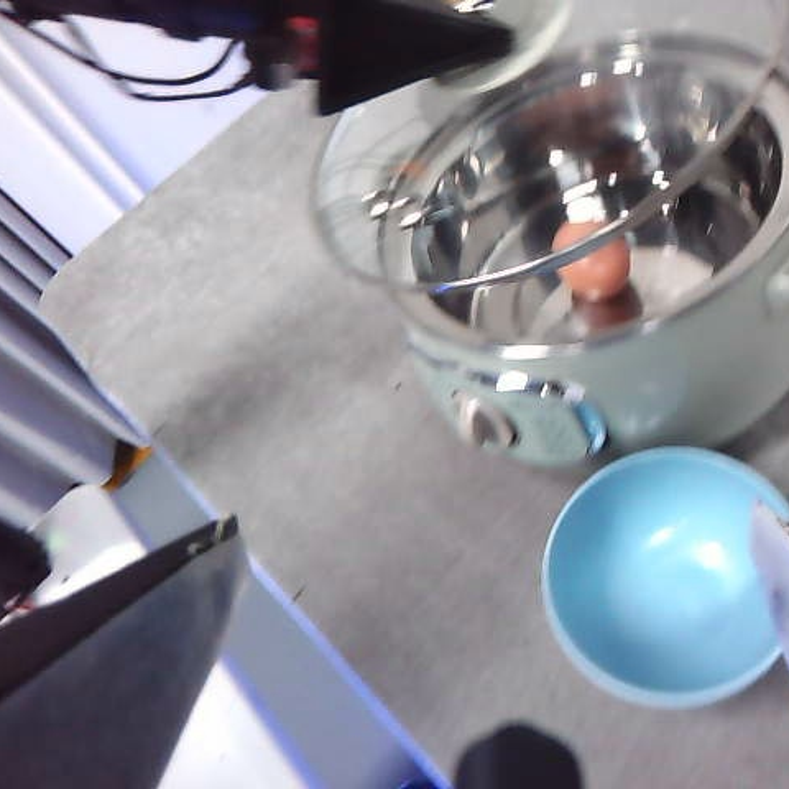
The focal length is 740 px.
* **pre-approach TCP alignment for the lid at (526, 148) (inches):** right 0.5, then up 1.8
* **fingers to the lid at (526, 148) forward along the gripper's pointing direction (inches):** 14.6
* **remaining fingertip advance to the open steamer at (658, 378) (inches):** 8.2
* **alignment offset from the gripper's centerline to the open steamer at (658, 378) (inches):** right 2.8, then down 1.8
